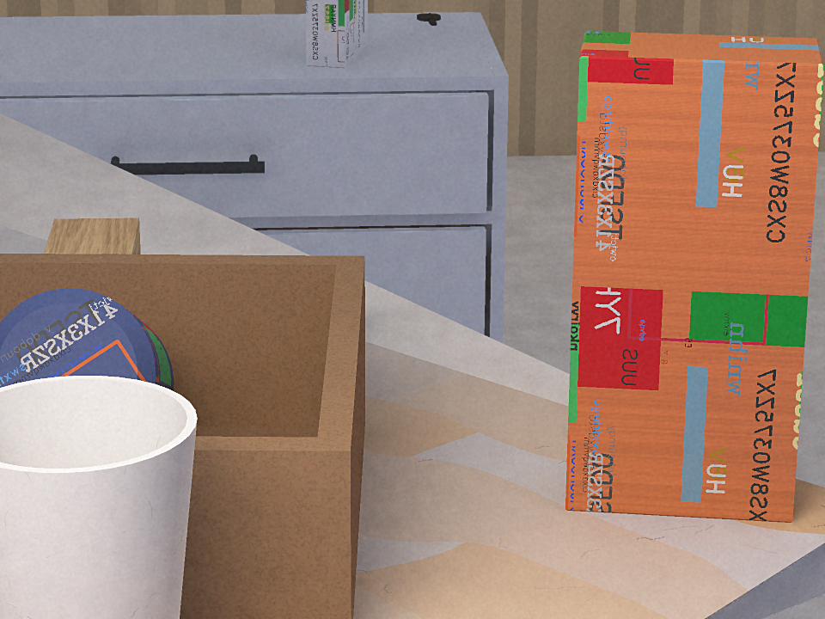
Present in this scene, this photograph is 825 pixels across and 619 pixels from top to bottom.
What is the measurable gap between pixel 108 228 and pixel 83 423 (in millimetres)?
322

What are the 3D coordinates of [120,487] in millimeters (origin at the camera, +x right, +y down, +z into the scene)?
(-86, 52, 677)

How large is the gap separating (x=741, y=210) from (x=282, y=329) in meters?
0.208

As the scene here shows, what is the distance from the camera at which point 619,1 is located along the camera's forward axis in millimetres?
4224

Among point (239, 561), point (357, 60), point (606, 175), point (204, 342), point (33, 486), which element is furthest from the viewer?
point (357, 60)

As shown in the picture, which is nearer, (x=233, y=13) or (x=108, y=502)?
(x=108, y=502)

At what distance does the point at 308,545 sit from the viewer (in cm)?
77.4

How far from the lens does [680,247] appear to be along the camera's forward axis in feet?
2.796

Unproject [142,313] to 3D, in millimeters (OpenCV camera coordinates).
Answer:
(-111, 2, 947)

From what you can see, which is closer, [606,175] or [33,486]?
[33,486]

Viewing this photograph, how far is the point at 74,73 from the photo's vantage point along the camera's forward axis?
2.164m

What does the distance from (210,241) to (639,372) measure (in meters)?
0.390

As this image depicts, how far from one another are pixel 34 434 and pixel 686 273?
10.16 inches

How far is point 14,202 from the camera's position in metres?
1.266

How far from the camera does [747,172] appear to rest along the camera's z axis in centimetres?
83.9

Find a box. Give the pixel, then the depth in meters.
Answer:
(691, 272), 0.855 meters

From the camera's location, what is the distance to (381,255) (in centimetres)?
220.4

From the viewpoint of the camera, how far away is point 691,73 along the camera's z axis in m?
0.829
